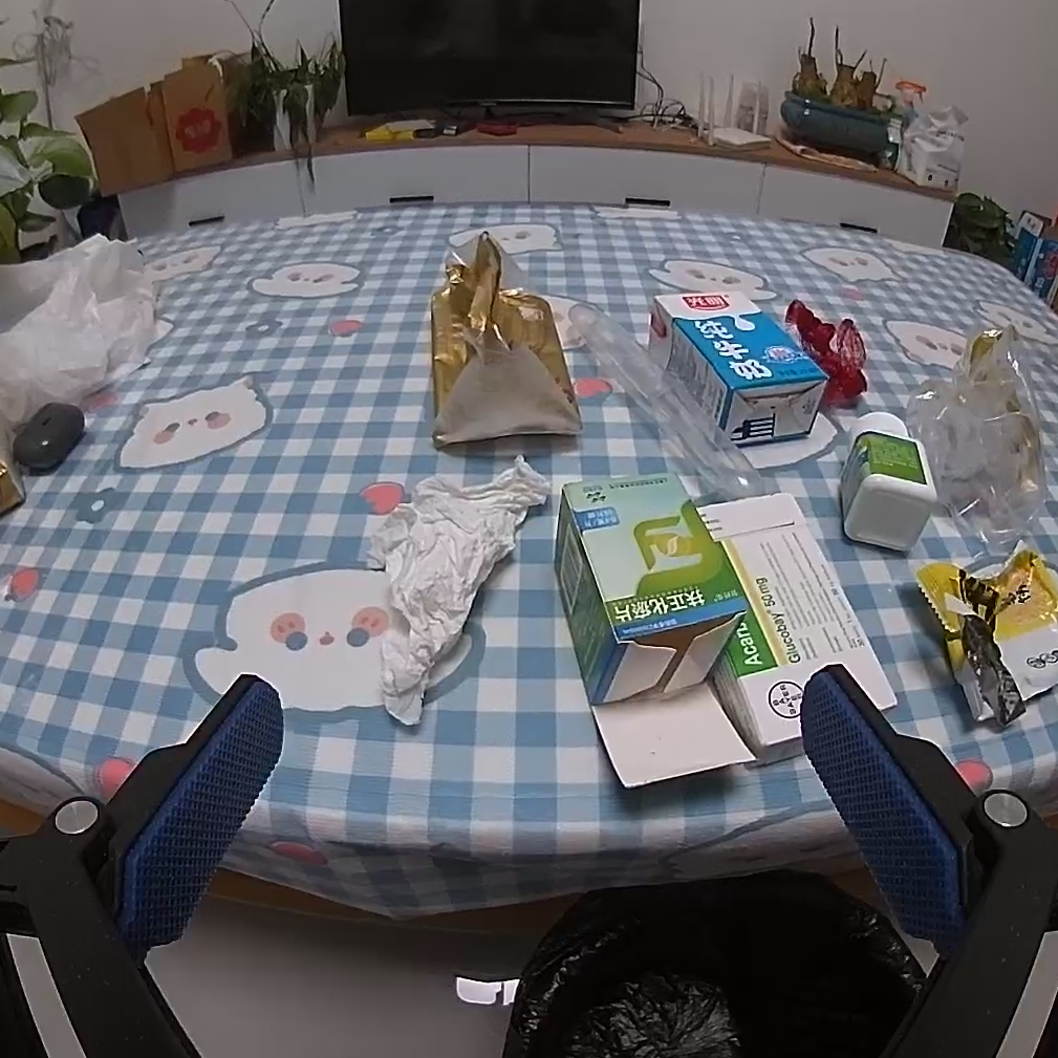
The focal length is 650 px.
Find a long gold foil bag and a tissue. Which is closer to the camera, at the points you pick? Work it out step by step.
Long gold foil bag: pixel (495, 353), depth ≈ 29.7 cm
Tissue: pixel (437, 547), depth ≈ 25.2 cm
Depths: 25.2 < 29.7
Closer: tissue
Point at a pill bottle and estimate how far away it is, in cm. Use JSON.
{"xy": [886, 491], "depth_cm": 26.9}
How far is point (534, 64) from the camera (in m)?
1.307
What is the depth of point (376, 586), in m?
0.275
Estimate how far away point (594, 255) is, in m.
0.529
